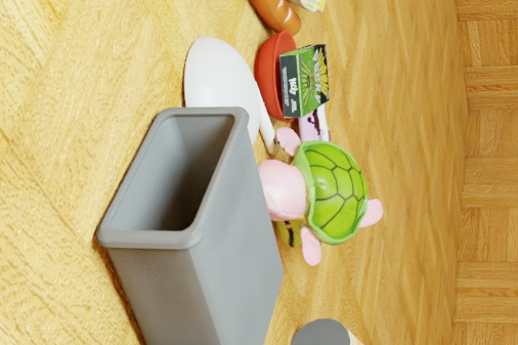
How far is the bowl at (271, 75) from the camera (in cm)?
123.8
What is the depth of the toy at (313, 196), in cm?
121.3
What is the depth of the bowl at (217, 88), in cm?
103.8
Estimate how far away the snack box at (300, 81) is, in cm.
126.3
